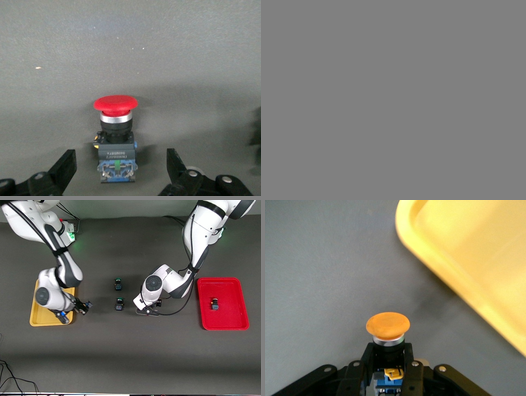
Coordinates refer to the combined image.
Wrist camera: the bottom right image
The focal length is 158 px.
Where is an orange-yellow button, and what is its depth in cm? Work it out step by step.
Location: (387, 324)
Opposite edges: (366, 326), (410, 326)
Size in the image = 410 - 366 = 44 px
Actual size ≈ 3.8 cm
Distance from the camera = focal length * actual size / size in the image = 158 * 3.8 / 44 = 13.6 cm
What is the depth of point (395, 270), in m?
0.220
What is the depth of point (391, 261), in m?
0.216
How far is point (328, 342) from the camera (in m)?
0.267
